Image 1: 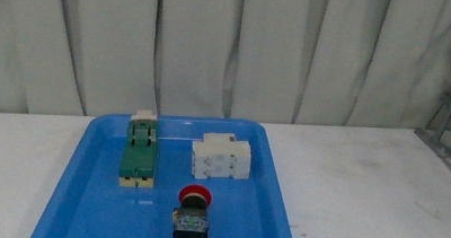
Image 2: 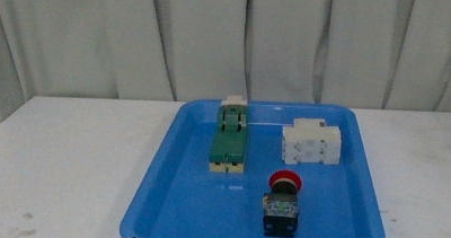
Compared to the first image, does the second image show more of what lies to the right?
No.
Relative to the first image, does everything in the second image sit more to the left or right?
Right.
